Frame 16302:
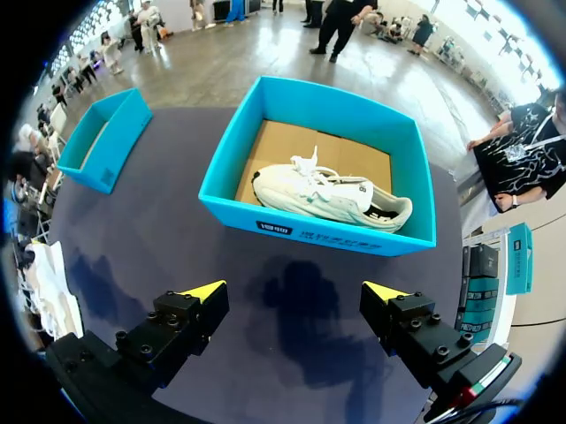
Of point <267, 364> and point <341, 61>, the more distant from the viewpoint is point <341, 61>.
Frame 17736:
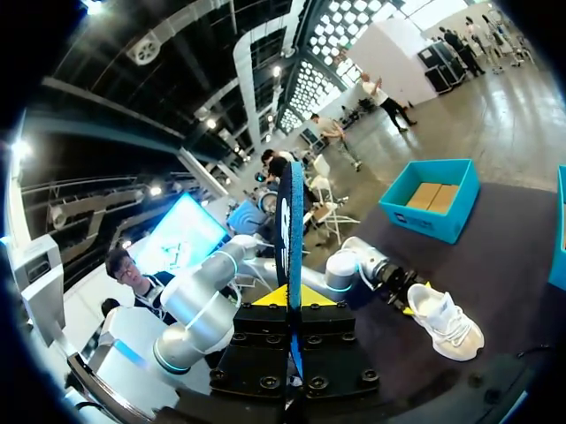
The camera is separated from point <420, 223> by 574 mm.
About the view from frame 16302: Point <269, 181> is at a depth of 318 mm.
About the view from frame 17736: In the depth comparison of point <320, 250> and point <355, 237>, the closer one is point <355, 237>.
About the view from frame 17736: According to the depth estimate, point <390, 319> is 472 mm from the camera.
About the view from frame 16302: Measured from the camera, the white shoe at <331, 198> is 282 mm away.
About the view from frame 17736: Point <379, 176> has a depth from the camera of 2986 mm.
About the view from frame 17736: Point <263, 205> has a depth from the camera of 3323 mm.
